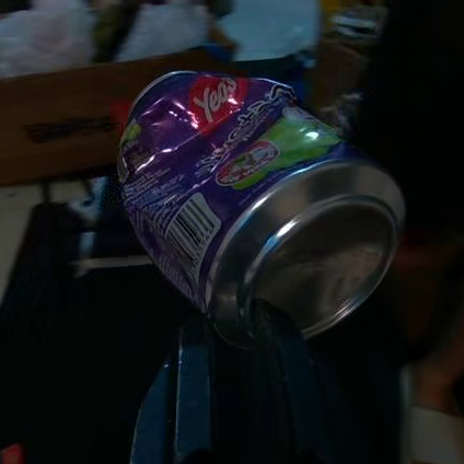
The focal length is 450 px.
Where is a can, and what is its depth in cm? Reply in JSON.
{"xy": [253, 205], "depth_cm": 10.0}
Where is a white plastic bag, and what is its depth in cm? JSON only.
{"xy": [46, 38], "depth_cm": 64.1}
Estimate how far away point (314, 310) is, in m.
0.131
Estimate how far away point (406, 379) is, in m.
0.841
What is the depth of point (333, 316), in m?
0.136
